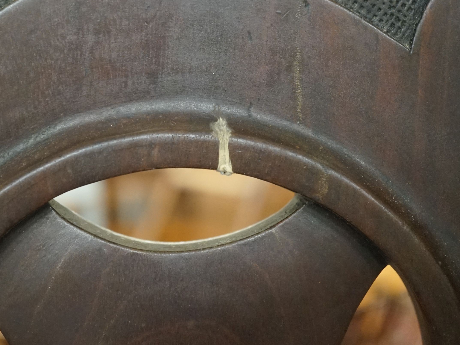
Does the spot at pixel [17, 210] appear closer to the camera than the oval cutout opening seen at [176, 207] in this picture? True or false? -> true
How far is the spot at pixel [280, 73] from me, looking through this camera, in centimetres? No need to be exact. -> The depth is 12 centimetres.
Using depth, how far is the oval cutout opening seen at [176, 207] from the spot at pixel [437, 242], in centimetres? No need to be exact. -> It's about 15 centimetres.
What's the distance to the spot at pixel [437, 242] from the camera position, in centimetres? No need to be exact. -> Approximately 12 centimetres.
What is the depth value of the spot at pixel [248, 108], in centimetres? No need to be exact. -> 12 centimetres.
